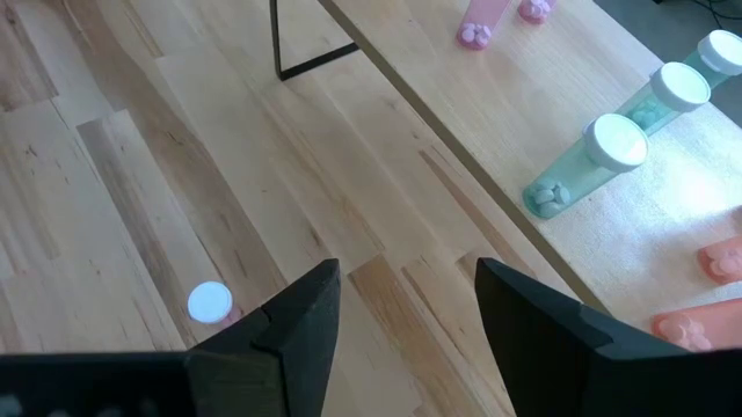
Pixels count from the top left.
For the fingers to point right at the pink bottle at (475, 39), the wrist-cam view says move up.
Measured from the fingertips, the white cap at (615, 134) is 4 inches away.
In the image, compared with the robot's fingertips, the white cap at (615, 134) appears higher.
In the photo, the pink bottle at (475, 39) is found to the right of the gripper.
